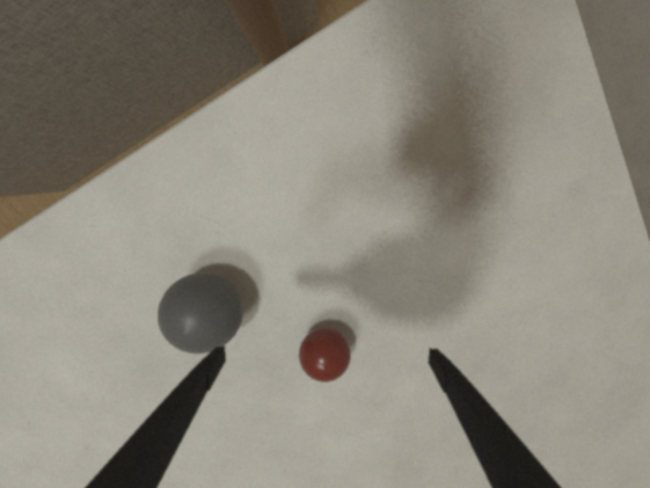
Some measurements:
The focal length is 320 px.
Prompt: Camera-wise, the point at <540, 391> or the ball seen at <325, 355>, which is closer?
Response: The ball seen at <325, 355>.

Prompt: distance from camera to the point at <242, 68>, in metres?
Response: 1.043 m.

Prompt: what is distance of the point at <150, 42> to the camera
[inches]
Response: 26.6 in.

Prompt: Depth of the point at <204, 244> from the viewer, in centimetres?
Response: 24.6 cm.

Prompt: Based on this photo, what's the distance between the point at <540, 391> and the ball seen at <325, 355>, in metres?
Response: 0.206 m.

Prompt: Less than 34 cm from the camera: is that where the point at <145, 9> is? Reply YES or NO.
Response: NO.

